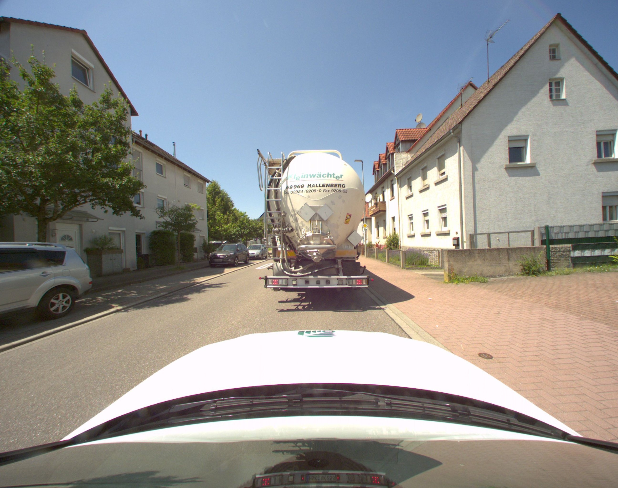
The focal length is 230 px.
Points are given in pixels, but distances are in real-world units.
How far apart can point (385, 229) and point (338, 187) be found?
20.7m

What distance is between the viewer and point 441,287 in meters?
6.96

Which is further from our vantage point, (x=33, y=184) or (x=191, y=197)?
(x=191, y=197)

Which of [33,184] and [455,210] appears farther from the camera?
[455,210]

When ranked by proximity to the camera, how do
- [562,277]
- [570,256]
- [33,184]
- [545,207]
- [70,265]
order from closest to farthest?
[70,265], [33,184], [562,277], [570,256], [545,207]

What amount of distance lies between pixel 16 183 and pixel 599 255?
54.8 ft

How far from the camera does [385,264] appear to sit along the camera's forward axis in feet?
44.0

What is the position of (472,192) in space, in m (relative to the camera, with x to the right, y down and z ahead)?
(7.64, -2.35, 11.06)

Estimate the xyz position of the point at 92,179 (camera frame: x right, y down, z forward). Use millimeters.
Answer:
(-6408, -1811, 6722)

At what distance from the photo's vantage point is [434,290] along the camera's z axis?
21.5ft

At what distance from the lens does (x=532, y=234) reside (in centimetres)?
772

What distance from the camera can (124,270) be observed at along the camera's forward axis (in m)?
13.1

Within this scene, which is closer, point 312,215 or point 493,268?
point 312,215

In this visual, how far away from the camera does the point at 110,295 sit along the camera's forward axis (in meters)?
7.55

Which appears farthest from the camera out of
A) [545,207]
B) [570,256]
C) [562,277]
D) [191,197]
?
[191,197]

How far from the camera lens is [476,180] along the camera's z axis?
11074 millimetres

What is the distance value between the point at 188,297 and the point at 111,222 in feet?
30.7

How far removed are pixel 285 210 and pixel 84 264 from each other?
531 centimetres

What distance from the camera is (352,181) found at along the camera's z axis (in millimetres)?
5548

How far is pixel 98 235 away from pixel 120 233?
4.96ft

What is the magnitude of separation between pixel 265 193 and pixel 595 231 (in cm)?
1049

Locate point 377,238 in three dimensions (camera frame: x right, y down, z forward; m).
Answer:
(7.57, -0.46, 27.16)

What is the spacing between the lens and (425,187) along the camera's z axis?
14.9 m
